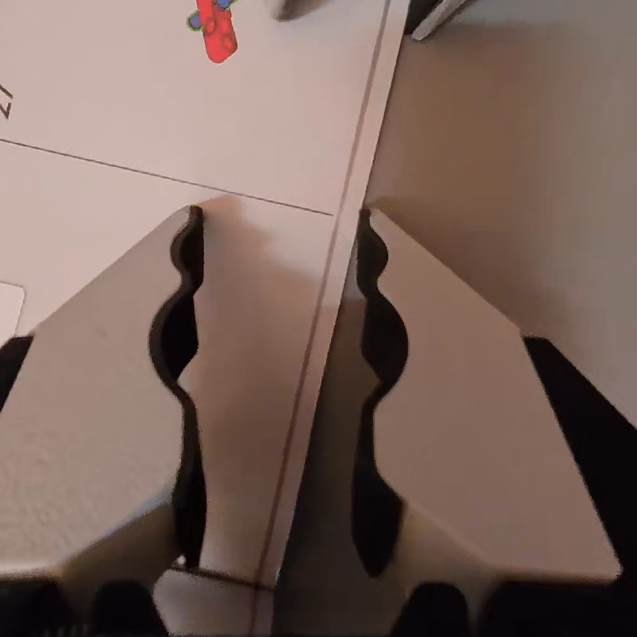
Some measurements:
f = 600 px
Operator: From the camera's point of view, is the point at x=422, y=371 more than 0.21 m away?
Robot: nope
